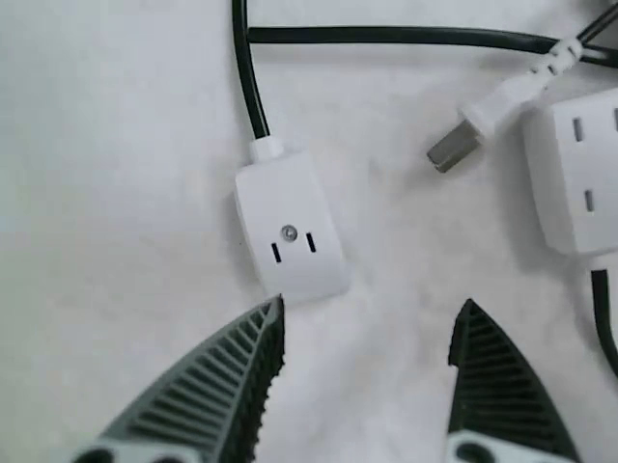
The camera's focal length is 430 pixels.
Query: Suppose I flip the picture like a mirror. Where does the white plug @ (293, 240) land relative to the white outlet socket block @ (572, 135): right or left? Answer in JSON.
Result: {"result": "right"}
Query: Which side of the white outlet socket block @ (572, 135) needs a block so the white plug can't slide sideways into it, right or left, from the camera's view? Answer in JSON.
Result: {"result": "left"}
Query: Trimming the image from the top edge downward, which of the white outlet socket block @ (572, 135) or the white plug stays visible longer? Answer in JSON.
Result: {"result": "the white plug"}
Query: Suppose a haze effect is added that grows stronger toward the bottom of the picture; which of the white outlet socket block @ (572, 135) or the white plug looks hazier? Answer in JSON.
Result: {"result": "the white plug"}
